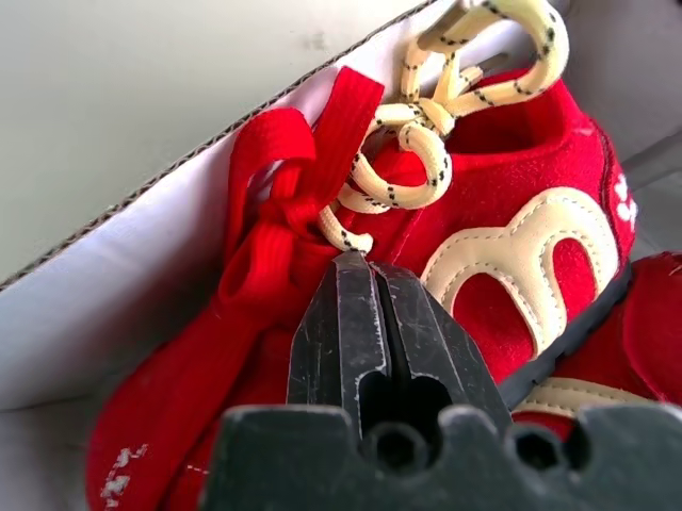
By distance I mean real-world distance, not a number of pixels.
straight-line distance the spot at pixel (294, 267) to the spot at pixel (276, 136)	30 mm.
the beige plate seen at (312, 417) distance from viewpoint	Beige plate not found.
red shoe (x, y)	(533, 244)
